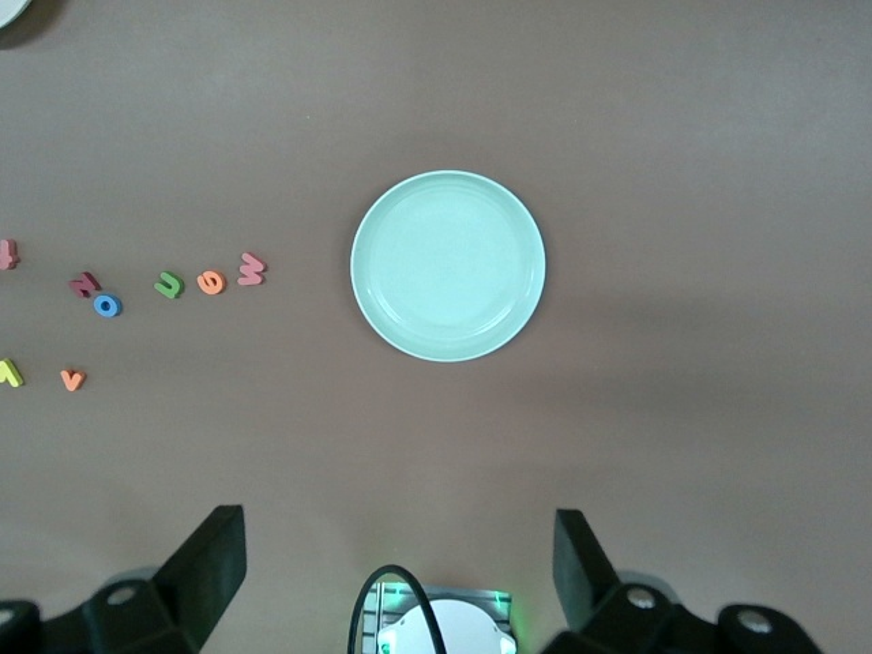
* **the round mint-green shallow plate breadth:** 198 mm.
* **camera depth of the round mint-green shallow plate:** 555 mm.
